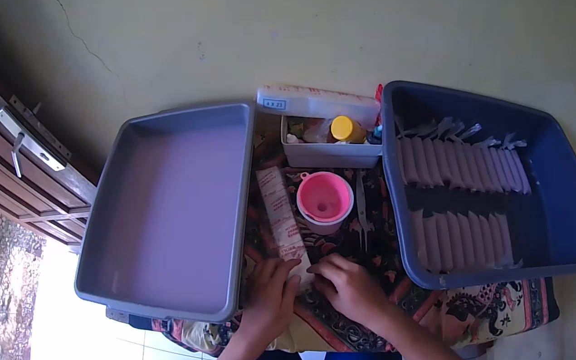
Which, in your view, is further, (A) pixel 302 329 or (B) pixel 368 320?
(A) pixel 302 329

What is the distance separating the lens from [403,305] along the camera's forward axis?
16.21 inches

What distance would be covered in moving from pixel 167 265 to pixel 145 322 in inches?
4.81

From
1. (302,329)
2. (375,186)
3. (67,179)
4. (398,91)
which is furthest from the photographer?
(67,179)

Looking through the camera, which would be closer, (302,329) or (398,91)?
(302,329)

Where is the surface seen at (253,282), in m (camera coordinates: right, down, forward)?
(-0.053, 0.156, 0.404)

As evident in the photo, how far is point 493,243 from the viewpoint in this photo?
424 mm

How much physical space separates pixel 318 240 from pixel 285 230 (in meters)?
0.06

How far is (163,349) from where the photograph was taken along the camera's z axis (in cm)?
93.7

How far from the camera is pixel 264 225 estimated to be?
0.50m

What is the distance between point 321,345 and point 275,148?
1.290 ft

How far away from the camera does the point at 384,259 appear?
46.0 cm

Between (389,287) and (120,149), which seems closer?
(389,287)

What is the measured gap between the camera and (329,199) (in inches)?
18.66

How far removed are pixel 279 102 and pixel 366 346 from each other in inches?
17.67

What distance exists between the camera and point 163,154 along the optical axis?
504mm

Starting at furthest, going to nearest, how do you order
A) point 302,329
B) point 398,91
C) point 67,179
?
point 67,179, point 398,91, point 302,329

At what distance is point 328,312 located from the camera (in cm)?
42.0

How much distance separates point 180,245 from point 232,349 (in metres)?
0.22

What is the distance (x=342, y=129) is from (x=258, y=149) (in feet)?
0.65

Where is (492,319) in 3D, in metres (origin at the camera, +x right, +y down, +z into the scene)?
(0.400, 0.245, 0.373)

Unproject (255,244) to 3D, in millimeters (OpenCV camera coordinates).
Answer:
(-57, 116, 486)

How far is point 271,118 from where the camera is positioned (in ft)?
2.05
